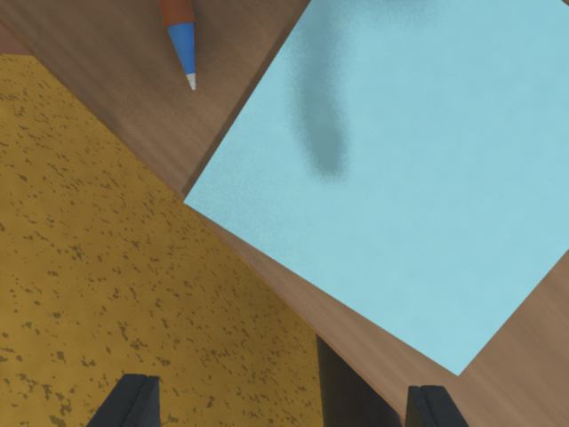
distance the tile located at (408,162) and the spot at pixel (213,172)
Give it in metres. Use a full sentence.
Taking depth into account, the tile located at (408,162) and the spot at pixel (213,172) are 0.059 m apart.
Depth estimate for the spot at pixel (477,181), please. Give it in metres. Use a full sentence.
The camera depth at the spot at pixel (477,181) is 0.155 m.
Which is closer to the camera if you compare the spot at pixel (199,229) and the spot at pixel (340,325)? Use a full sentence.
For the spot at pixel (199,229) versus the spot at pixel (340,325), closer to the camera is the spot at pixel (340,325).
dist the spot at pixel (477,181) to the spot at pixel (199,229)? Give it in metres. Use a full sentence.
The direct distance between the spot at pixel (477,181) and the spot at pixel (199,229) works out to 0.888 m.
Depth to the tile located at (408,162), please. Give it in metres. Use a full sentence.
The distance between the camera and the tile located at (408,162) comes out to 0.154 m.
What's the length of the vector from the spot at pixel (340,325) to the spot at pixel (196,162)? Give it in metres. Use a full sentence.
The segment joining the spot at pixel (340,325) and the spot at pixel (196,162) has a length of 0.072 m.
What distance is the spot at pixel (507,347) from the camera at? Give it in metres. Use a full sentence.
Seen from the camera, the spot at pixel (507,347) lies at a depth of 0.173 m.
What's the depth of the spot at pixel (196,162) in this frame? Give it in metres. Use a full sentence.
The camera sees the spot at pixel (196,162) at a depth of 0.159 m.
